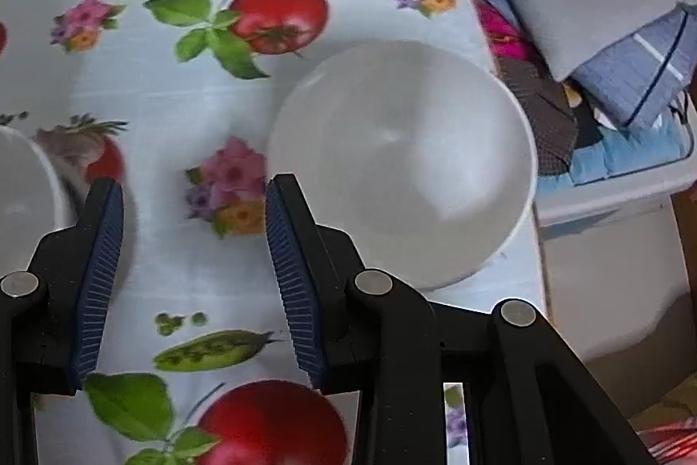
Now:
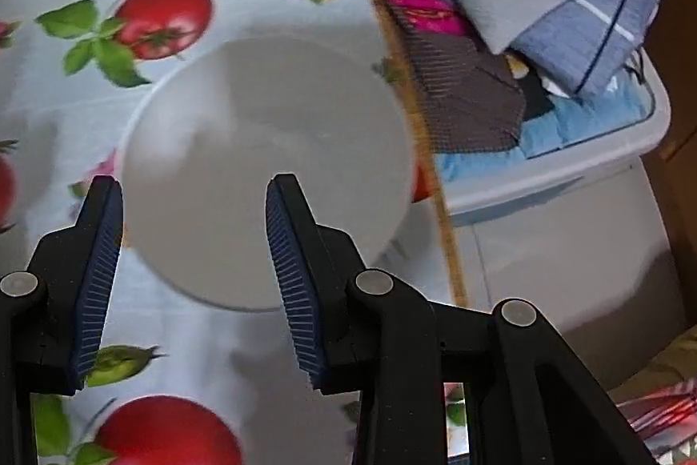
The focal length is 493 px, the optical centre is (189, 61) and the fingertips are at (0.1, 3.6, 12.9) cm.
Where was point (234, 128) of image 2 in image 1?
[349, 129]
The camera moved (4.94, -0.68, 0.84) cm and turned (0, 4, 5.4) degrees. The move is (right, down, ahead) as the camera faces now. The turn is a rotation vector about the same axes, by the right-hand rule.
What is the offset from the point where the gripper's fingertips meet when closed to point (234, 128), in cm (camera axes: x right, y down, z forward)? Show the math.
In image 1: (349, 129)
Lens distortion: too large to triangulate
Depth ≈ 19.7 cm
Right of the camera = (x − centre x) × depth ÷ focal length = (234 − 189) × 19.7 ÷ 493 = 1.8 cm
Down from the camera = (y − centre y) × depth ÷ focal length = (128 − 61) × 19.7 ÷ 493 = 2.7 cm
Offset = (right, down, depth) − fingertips = (1.8, 2.7, 19.7) − (0.1, 3.6, 12.9) = (1.7, -0.9, 6.8) cm
Would closing now pinch that exact spot? no
